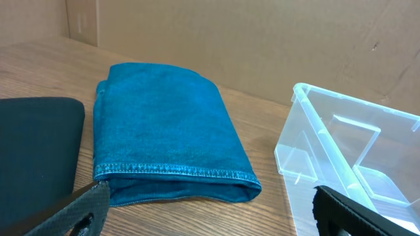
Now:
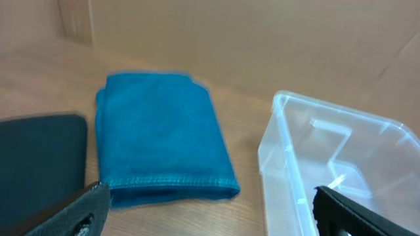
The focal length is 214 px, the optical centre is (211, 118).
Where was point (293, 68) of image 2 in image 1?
[306, 68]
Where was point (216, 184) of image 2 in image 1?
[234, 176]
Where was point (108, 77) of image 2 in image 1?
[111, 67]
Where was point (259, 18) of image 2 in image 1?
[271, 14]
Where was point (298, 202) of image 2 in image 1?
[349, 185]
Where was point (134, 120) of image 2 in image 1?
[139, 105]
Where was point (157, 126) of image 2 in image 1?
[165, 112]
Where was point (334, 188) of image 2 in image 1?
[364, 192]
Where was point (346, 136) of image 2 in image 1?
[376, 133]
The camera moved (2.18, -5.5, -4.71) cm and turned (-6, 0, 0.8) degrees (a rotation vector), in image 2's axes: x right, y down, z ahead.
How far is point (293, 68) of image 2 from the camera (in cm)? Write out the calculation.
In image 1: (306, 68)
Lens distortion: small
With the camera's turn undone = (306, 68) rotated by (6, 0, -0.8) degrees = (308, 42)
Parallax in y = 42 − 68 = -26 px
Pixels from centre = 42 − 118 = -76 px
Depth = (focal length × move down − pixels from centre × move ahead) ÷ parallax = (214 × (-5.5) − (-76) × (-4.71)) ÷ (-26) = (-1177 − 357.96) ÷ (-26) = -1534.96 ÷ (-26) = 59.0 cm
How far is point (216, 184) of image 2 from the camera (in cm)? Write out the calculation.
In image 1: (234, 176)
Lens distortion: small
With the camera's turn undone = (234, 176) rotated by (6, 0, -0.8) degrees = (234, 152)
Parallax in y = 152 − 184 = -32 px
Pixels from centre = 152 − 118 = 34 px
Depth = (focal length × move down − pixels from centre × move ahead) ÷ parallax = (214 × (-5.5) − 34 × (-4.71)) ÷ (-32) = (-1177 − (-160.14)) ÷ (-32) = -1016.86 ÷ (-32) = 31.8 cm
